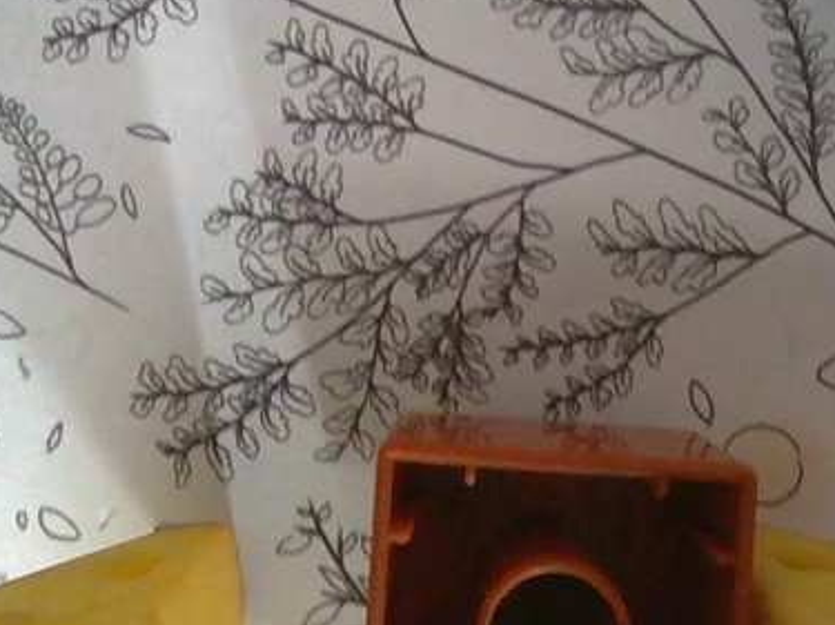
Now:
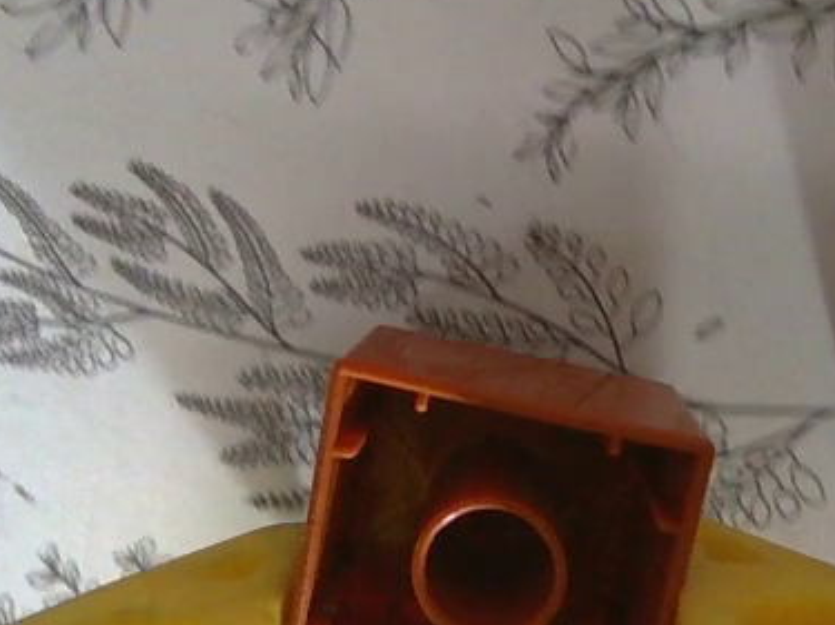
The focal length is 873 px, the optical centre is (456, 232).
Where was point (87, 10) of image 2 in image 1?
out of view
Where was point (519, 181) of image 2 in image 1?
out of view
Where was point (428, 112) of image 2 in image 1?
out of view
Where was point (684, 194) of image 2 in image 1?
out of view
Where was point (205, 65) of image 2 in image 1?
out of view
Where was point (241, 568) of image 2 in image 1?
on the gripper
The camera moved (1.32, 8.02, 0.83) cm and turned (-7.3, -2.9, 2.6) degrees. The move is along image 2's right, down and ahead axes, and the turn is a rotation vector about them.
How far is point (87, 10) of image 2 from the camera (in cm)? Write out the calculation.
In image 1: out of view, so can't triangulate
Depth ≈ 9.4 cm
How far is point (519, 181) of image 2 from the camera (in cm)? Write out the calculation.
In image 1: out of view, so can't triangulate
Depth ≈ 9.2 cm
